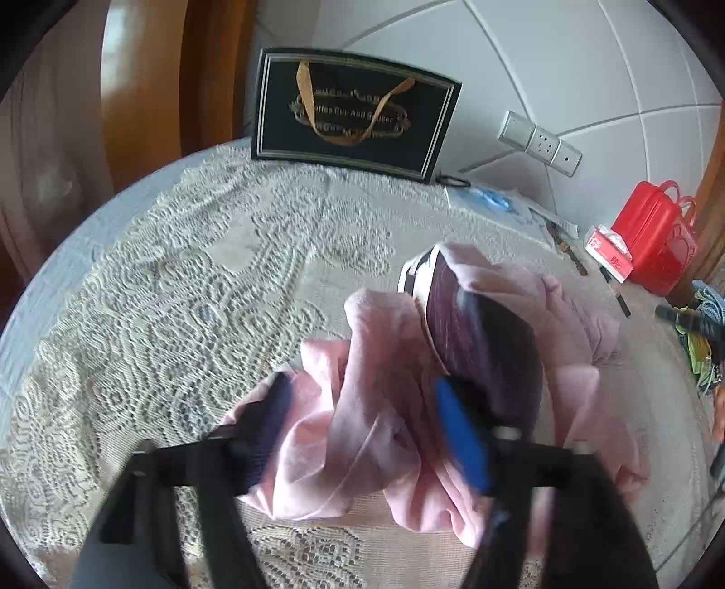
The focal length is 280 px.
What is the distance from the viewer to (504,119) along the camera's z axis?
488 mm

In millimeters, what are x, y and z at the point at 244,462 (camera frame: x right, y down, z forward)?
(-32, 44, 64)

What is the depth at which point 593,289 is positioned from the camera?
325 mm

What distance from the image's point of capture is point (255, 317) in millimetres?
182

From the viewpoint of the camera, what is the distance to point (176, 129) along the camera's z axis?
42.5 cm

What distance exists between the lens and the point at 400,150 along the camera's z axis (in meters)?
0.353

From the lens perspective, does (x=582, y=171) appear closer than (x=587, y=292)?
No

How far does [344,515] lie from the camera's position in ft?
0.367

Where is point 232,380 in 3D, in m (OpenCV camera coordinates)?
(-0.076, 0.045, 0.149)

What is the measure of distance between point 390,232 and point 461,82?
1.611 feet

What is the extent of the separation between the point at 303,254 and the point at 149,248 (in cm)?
15.3

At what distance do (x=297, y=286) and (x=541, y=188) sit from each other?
0.724 metres

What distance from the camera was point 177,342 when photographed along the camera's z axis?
15.6 cm

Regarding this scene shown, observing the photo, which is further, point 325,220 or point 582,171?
point 582,171

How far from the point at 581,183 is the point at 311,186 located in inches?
29.20

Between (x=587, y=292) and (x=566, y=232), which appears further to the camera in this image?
(x=566, y=232)

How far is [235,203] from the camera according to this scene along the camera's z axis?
270mm

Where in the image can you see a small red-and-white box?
(610, 256)
